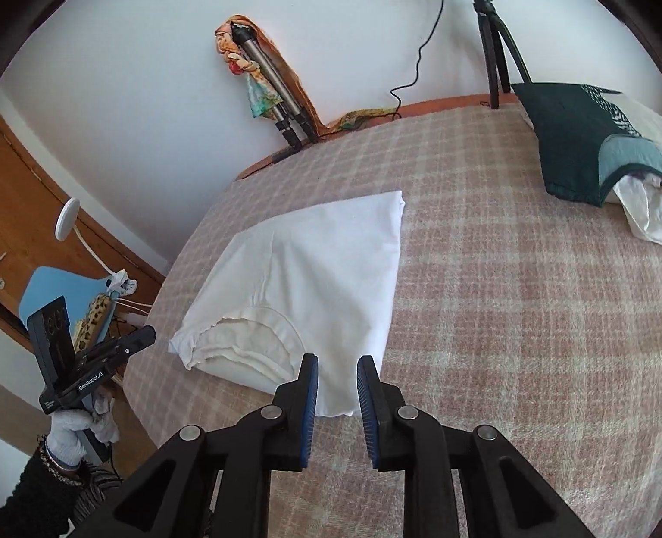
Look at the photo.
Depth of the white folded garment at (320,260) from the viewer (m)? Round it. 0.22 m
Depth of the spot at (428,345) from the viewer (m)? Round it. 0.16 m
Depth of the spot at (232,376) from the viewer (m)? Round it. 0.22 m
